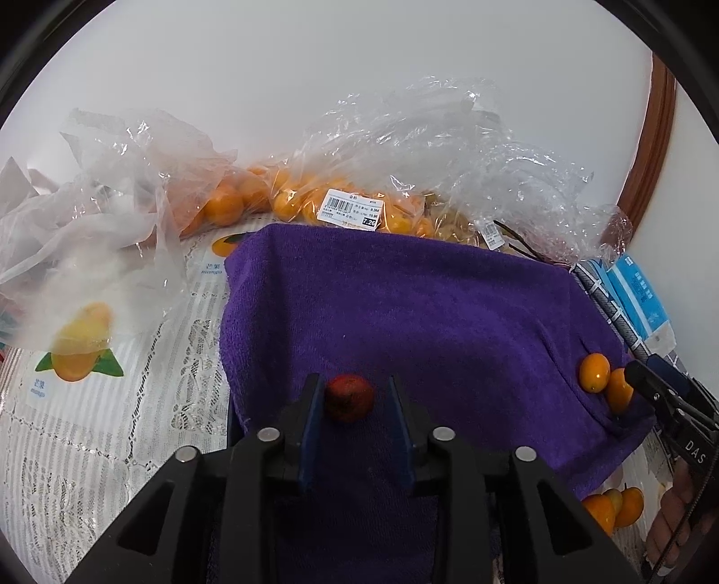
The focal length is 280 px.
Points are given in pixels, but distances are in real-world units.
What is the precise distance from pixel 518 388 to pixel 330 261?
0.160 meters

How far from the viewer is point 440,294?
217 millimetres

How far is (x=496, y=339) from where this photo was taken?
19.3 cm

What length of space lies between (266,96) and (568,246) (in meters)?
0.444

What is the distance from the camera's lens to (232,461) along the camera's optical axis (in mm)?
60

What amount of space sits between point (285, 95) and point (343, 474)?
1.166 feet

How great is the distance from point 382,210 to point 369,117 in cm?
13.1

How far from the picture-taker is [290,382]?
13.8 centimetres

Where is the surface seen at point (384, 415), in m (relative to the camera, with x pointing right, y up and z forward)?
(0.015, -0.054, 0.136)

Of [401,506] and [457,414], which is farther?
[457,414]

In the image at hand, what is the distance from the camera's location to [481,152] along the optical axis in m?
0.288

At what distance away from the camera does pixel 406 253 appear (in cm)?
20.9

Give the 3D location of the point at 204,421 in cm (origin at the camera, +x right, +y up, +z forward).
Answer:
(-7.6, -5.5, 11.6)

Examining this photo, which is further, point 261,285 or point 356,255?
point 356,255

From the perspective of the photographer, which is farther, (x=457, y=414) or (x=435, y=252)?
(x=435, y=252)

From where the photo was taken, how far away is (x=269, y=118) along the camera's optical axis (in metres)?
0.254

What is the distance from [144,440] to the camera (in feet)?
0.322

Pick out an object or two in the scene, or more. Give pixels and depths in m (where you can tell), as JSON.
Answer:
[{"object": "small dark red fruit", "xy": [349, 398], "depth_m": 0.120}, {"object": "fruit-print tablecloth", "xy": [90, 404]}, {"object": "purple towel", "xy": [405, 306], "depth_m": 0.198}]
